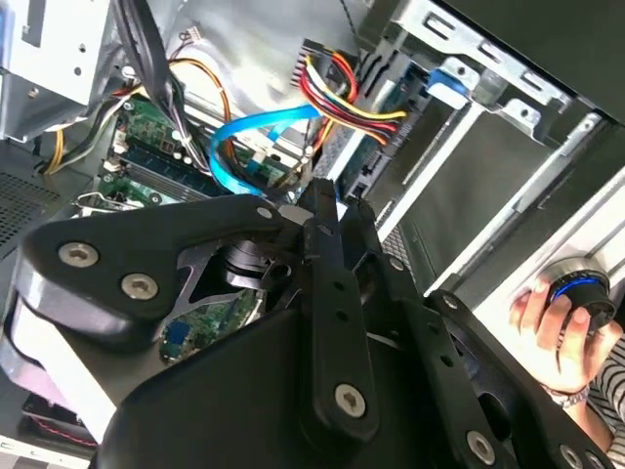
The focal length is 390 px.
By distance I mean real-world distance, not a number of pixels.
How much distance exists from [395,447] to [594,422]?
0.658 m

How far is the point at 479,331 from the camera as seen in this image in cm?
10.9

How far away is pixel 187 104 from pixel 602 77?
10.96 inches

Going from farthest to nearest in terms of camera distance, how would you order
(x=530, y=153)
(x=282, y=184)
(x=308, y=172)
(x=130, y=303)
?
(x=282, y=184) > (x=308, y=172) > (x=530, y=153) > (x=130, y=303)

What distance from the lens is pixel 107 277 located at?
0.068m

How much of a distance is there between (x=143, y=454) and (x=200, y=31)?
312 millimetres

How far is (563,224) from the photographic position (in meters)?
0.181

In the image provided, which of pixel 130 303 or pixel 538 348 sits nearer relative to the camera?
pixel 130 303

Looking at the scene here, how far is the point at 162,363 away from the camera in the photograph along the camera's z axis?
6.8cm

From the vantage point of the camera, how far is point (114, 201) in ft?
1.114

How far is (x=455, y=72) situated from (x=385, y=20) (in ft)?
0.130

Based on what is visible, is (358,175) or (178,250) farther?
(358,175)

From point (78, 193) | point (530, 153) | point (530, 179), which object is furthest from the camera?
point (78, 193)

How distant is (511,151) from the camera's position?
228 mm

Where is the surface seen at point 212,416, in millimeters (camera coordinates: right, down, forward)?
(-15, 27, 57)

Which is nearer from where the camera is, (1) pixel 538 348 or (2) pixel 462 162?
(2) pixel 462 162

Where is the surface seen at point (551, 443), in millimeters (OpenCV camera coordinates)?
(49, 43, 78)

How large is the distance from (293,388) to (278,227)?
0.168 feet

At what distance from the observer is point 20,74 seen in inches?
6.31

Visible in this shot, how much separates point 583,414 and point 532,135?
0.478 m

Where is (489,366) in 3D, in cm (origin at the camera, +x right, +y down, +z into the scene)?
(4.7, 3.5, 10.0)

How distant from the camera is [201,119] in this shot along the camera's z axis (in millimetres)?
325

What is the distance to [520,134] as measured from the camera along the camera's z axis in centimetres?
22.5
